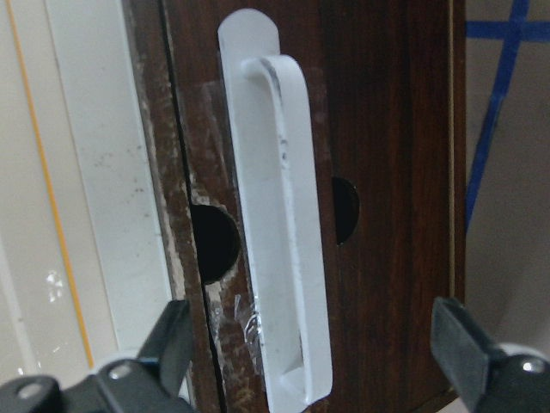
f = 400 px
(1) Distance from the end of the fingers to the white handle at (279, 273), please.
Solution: 4 centimeters.
